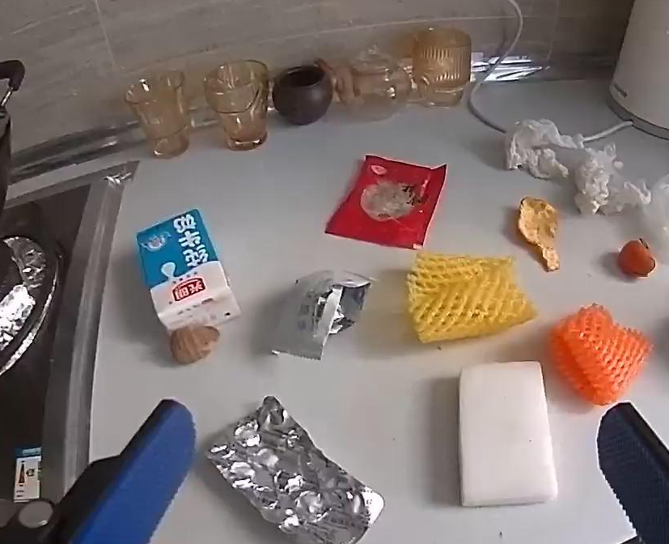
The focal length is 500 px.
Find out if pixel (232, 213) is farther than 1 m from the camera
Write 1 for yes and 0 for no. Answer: 0
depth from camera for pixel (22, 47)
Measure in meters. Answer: roughly 0.489 m
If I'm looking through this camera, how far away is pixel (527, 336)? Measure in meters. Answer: roughly 0.372 m
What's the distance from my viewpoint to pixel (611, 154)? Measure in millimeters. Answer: roughly 472 mm
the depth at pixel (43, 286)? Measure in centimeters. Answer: roughly 44.6 cm
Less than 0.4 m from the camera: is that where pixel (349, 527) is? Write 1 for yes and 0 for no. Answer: 1
